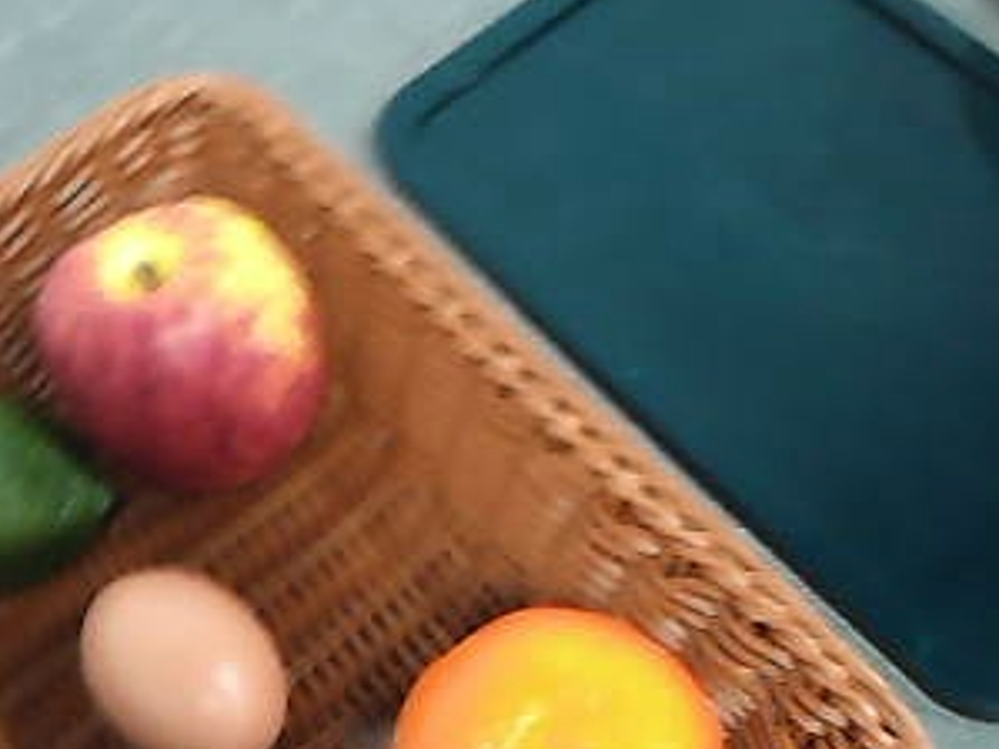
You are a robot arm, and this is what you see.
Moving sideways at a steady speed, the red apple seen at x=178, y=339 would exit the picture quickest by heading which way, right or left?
Left

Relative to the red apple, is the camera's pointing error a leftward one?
No

